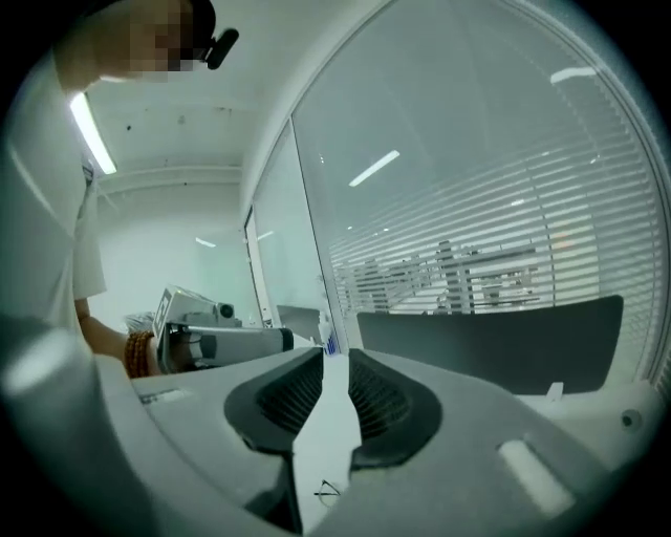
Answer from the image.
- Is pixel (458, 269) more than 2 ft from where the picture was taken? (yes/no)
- no
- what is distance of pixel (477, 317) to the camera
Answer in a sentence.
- The camera is 1.0 ft from pixel (477, 317).
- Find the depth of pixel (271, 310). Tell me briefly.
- Maybe 5.2 ft.
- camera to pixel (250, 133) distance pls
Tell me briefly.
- Looks like 5.2 ft.
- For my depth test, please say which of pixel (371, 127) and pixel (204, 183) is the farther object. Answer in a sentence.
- Pixel (204, 183) is the more distant one.
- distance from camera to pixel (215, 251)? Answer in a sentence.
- It's about 7.0 ft away.
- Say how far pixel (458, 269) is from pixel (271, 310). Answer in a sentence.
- It comes to 5.5 ft.
